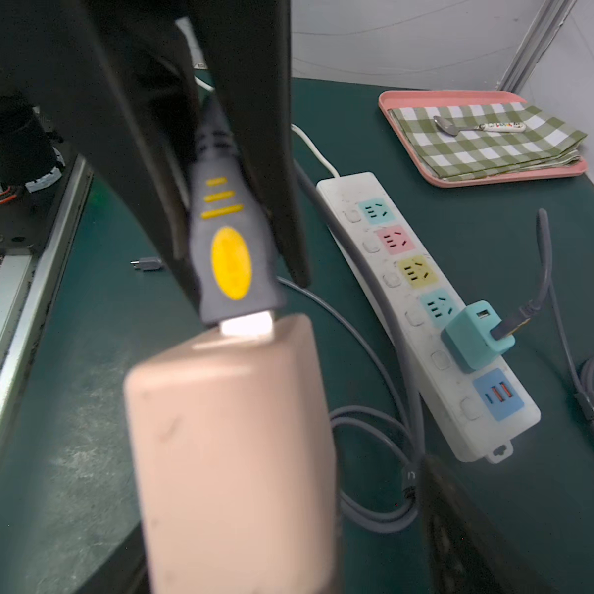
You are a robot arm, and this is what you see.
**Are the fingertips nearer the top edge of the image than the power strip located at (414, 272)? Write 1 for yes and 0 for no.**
0.

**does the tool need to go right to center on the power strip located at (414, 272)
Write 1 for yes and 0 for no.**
1

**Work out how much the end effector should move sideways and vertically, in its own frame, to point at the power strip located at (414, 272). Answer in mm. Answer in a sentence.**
The in-plane displacement from the gripper axis to the power strip located at (414, 272) amounts to 105 mm right and 52 mm down.

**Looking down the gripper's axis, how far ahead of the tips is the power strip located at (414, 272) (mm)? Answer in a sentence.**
Along the gripper's pointing direction, the power strip located at (414, 272) lies ahead of the fingertips by 255 mm.

